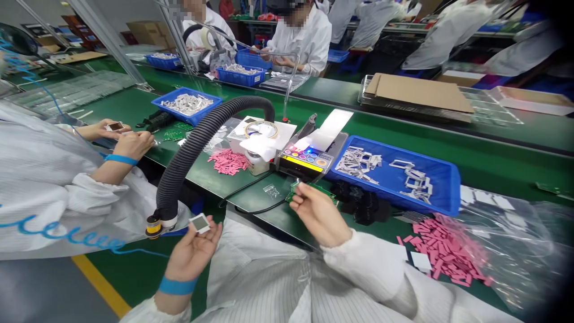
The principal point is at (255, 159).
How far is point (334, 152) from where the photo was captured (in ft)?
0.956

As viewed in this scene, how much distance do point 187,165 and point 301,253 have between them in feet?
1.229

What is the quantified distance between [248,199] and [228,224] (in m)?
0.199

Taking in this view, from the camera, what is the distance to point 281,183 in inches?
15.30

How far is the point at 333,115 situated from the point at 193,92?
0.638 m

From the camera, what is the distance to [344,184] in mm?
355

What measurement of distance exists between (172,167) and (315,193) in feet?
0.773

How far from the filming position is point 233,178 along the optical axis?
40.3 centimetres

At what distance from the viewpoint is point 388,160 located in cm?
40.9

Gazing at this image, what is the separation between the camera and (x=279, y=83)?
758mm

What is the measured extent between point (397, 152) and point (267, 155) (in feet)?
1.192

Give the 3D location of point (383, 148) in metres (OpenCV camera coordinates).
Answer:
(0.359, -0.040, 0.393)

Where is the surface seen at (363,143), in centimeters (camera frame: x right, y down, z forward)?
(31.5, -6.3, 40.9)

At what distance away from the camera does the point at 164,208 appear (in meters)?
0.217

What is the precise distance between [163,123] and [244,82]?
513mm

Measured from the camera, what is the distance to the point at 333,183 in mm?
375

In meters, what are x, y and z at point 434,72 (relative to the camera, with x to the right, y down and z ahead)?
(2.895, -1.876, 2.238)

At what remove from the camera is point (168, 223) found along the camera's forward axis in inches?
9.81
